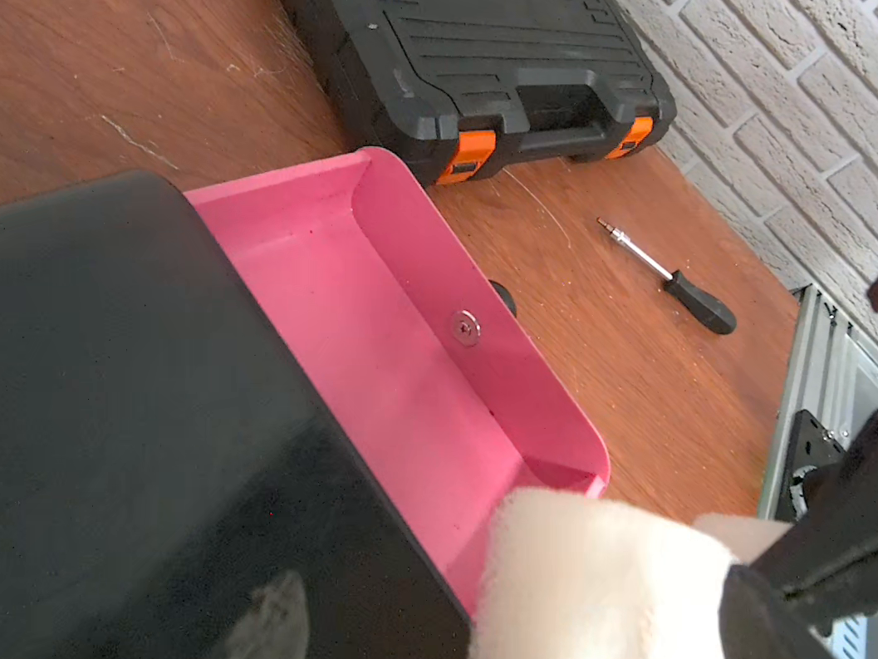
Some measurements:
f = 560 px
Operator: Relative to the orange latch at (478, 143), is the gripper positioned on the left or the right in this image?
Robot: right
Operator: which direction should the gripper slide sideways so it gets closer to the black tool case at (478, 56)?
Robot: left
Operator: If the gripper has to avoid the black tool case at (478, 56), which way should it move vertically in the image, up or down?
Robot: down
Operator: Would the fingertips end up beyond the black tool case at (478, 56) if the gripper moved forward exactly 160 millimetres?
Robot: no
